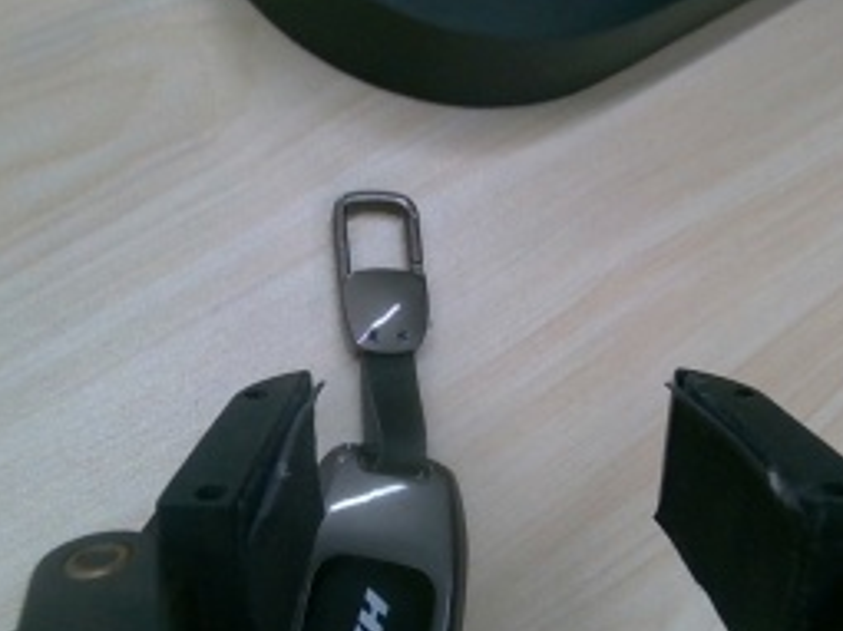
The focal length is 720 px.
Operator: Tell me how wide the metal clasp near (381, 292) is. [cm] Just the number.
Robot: 2
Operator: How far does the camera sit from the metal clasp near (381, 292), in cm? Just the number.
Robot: 17
